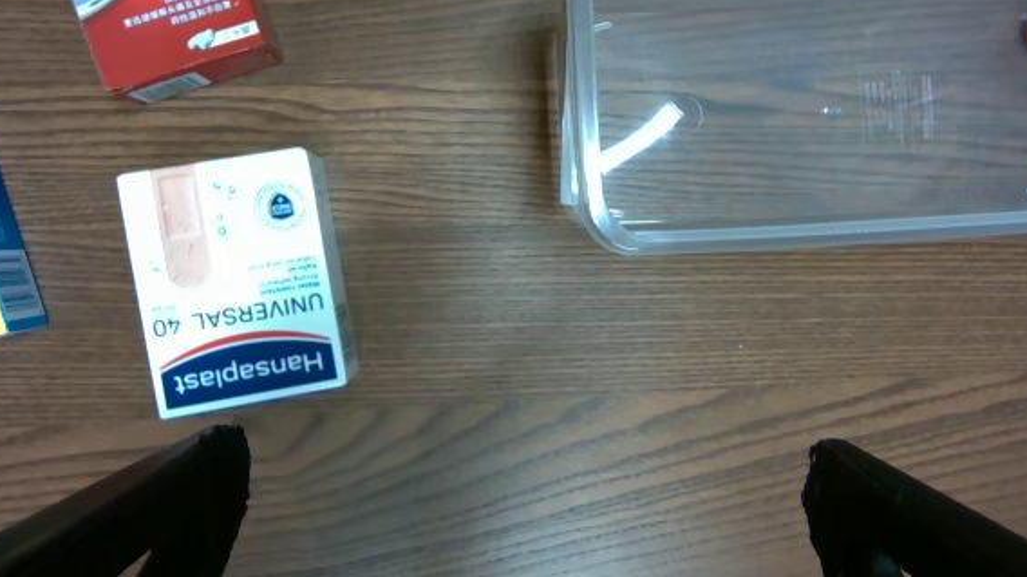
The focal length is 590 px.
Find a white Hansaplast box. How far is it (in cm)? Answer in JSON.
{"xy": [239, 281], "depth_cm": 25.3}
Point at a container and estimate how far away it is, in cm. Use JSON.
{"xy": [818, 105], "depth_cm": 31.6}
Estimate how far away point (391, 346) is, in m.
0.295
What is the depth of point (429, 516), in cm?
29.8
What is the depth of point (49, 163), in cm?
27.5
